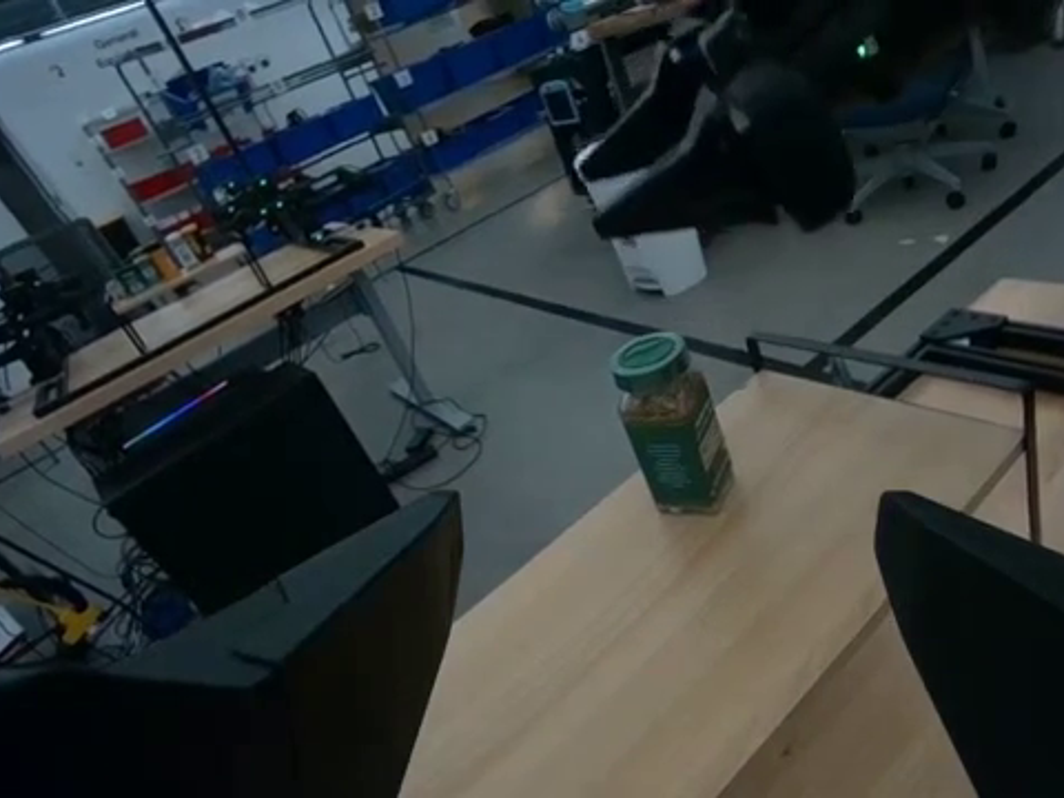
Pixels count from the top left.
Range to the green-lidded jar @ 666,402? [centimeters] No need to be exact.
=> 40
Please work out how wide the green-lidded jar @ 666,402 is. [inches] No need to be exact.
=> 2
